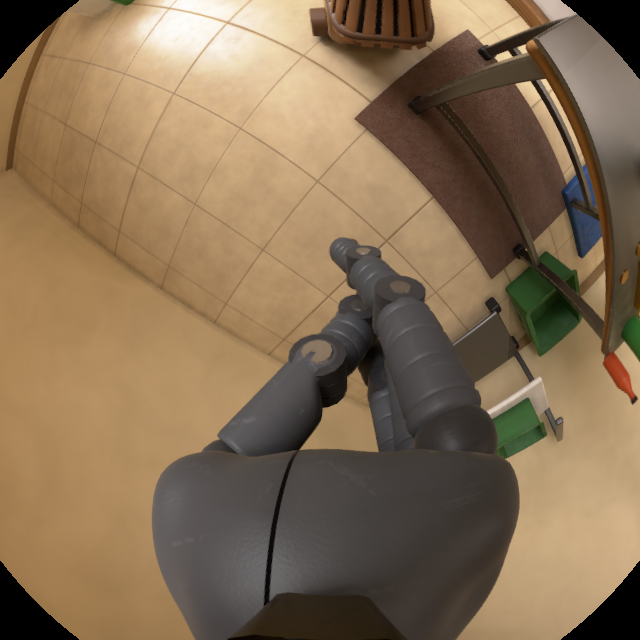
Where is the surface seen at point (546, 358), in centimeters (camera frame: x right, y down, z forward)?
(160.4, 27.3, 115.7)

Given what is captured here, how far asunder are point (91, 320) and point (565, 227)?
8.942 feet

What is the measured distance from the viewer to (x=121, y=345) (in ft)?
2.982

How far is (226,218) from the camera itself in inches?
39.88

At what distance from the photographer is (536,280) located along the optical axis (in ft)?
3.187

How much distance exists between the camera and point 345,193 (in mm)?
935

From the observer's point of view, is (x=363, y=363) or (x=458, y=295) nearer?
(x=363, y=363)

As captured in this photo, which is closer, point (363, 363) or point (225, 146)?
point (363, 363)

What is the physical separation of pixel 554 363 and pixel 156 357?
2457 millimetres

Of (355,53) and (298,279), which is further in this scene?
(298,279)

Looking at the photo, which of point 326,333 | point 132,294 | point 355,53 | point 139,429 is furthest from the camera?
point 132,294

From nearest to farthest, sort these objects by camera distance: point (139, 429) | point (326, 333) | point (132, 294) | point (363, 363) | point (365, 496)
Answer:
point (365, 496), point (326, 333), point (363, 363), point (139, 429), point (132, 294)

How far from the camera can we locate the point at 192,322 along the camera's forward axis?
1.314 meters

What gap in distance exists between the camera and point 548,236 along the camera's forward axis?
35.81 inches

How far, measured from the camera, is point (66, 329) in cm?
70.0

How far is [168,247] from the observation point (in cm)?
109.9

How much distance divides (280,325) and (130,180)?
1.225 m

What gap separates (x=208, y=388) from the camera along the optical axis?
114.1cm

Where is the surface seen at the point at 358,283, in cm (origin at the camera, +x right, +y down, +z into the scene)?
(1.5, -1.4, 9.2)

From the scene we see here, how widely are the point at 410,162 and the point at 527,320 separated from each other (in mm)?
1016

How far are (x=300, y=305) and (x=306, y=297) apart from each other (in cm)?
6.4

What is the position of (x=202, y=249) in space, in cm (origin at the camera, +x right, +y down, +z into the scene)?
(-60.9, -36.6, 111.3)

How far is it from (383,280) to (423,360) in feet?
0.120
